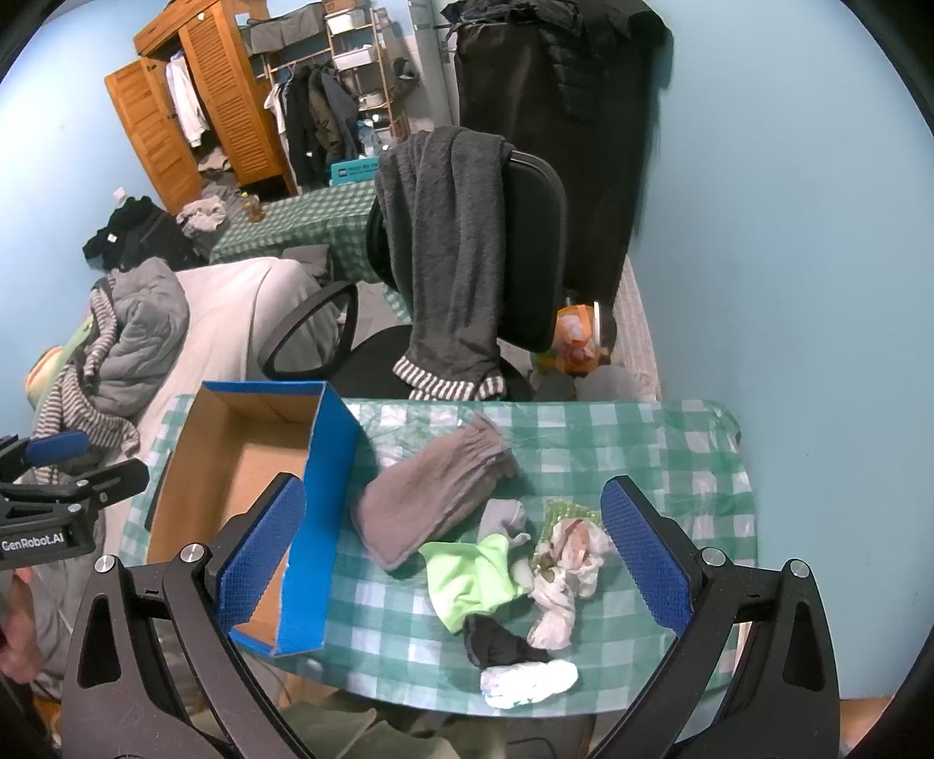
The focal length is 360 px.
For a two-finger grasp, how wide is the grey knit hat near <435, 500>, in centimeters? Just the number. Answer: 9
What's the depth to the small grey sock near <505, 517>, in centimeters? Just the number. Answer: 34
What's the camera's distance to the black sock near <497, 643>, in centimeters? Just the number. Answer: 28
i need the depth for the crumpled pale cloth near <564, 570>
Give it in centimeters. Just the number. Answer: 31
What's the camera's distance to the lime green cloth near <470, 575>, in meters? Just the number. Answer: 0.35
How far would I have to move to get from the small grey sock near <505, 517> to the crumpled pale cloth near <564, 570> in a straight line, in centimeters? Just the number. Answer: 8
